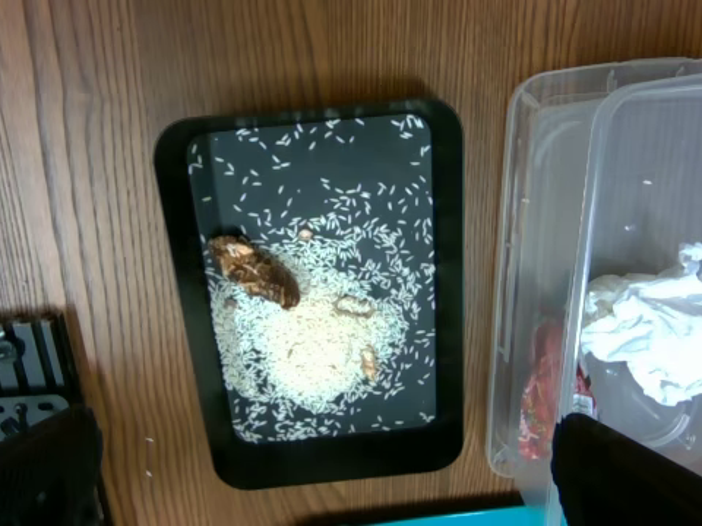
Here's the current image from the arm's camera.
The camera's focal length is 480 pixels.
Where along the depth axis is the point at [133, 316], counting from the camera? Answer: Close to 34.8 centimeters.
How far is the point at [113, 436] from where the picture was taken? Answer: It's about 37.8 centimeters away.
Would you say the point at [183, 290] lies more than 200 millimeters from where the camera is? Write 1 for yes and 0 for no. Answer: 1
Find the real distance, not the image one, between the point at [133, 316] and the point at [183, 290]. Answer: It comes to 4.8 centimeters.
